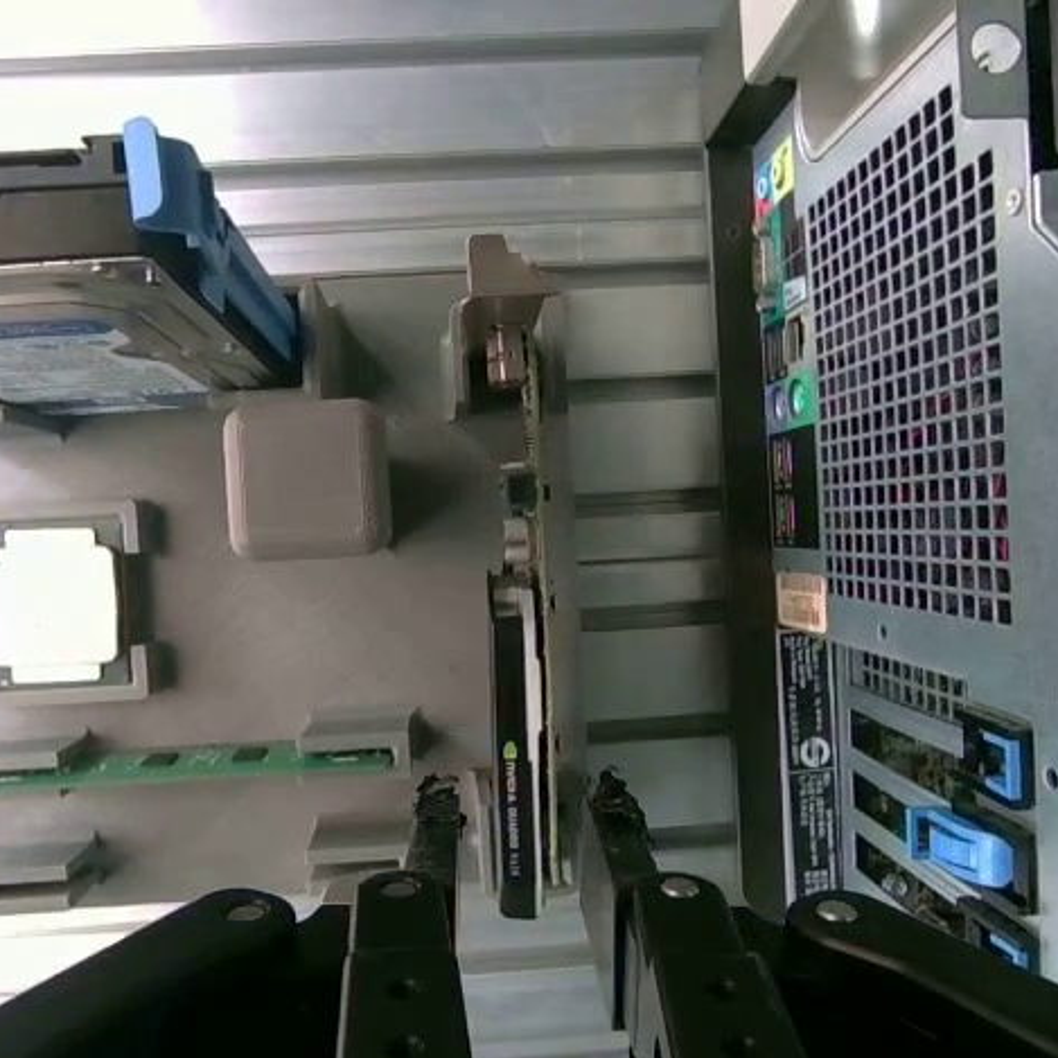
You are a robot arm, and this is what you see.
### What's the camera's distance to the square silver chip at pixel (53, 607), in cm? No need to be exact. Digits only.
28

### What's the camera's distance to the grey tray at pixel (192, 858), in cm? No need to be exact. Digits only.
30

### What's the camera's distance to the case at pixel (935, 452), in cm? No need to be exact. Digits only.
19

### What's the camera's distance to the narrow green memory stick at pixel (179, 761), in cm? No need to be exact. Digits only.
29

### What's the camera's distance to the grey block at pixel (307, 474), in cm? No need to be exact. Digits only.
16

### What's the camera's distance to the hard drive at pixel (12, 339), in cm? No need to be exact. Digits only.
19

